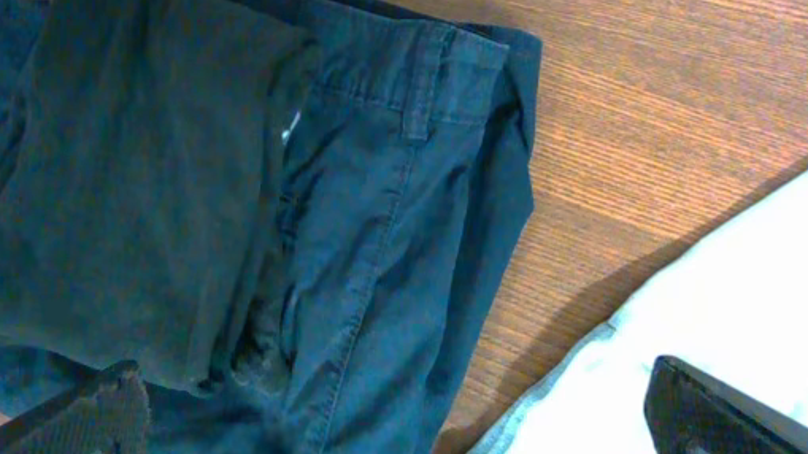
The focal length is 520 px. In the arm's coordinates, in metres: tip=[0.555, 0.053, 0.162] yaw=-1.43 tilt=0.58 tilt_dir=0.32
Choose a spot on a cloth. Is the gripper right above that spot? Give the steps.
Cloth: pixel (775, 307)
Where the gripper would land: (434, 317)
Offset right in the image ≈ 0.157 m
Offset up in the image ≈ 0.004 m
Image right, in the arm's axes = (cos(yaw), sin(yaw)) = (cos(-1.43), sin(-1.43)) = (0.140, -0.990)
Image up, in the arm's axes = (-sin(yaw), cos(yaw)) = (0.990, 0.140)
Move = offset right × image right + offset up × image up = 0.157 × (0.140, -0.990) + 0.004 × (0.990, 0.140) = (0.026, -0.155) m
New position = tip + move = (0.555, 0.053) + (0.026, -0.155) = (0.581, -0.102) m
Distance to move = √(0.026² + (-0.155)²) = 0.157 m
Lined up (within 0.02 m)? 0.157 ≥ 0.02, so no
